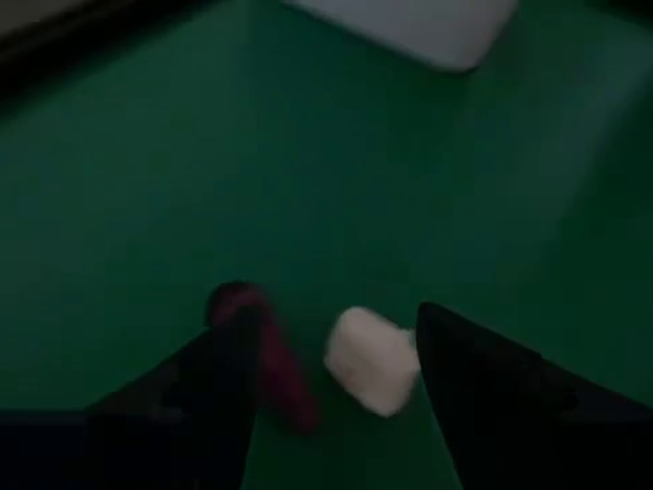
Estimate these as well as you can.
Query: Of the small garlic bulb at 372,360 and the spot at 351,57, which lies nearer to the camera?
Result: small garlic bulb at 372,360
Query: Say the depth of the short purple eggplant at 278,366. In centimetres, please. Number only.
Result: 15.3
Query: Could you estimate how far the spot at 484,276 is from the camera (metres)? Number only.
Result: 0.204
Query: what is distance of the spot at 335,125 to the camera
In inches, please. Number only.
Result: 9.8
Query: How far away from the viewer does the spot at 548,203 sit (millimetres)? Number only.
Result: 237
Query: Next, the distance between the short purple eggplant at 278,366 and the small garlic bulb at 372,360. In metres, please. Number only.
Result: 0.033
